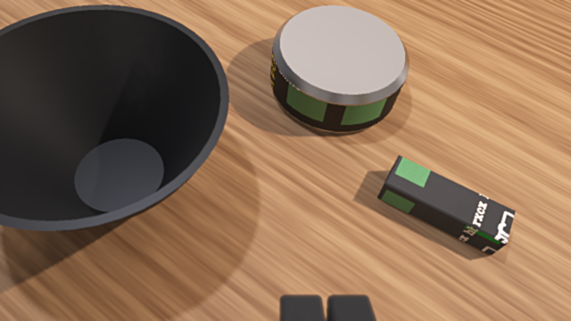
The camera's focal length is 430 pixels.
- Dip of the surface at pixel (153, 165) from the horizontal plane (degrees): 0
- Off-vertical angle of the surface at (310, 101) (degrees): 1
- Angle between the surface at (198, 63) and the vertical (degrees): 24
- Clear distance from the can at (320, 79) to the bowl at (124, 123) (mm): 53
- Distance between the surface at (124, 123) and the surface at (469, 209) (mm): 197
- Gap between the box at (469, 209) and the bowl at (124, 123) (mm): 96
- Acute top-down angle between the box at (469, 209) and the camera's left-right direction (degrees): 29
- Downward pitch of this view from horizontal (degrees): 57
